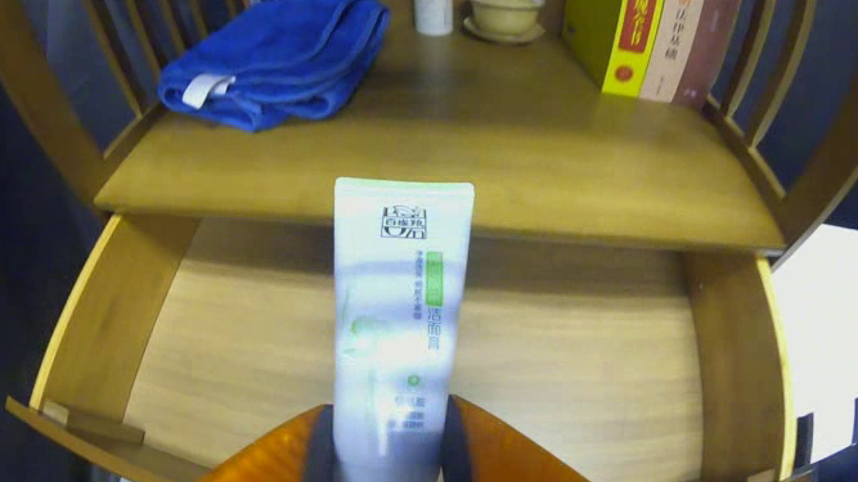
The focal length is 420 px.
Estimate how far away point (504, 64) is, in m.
0.375
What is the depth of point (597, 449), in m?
0.281
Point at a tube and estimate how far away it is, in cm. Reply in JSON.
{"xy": [395, 332], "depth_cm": 11.9}
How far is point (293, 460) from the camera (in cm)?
9.9
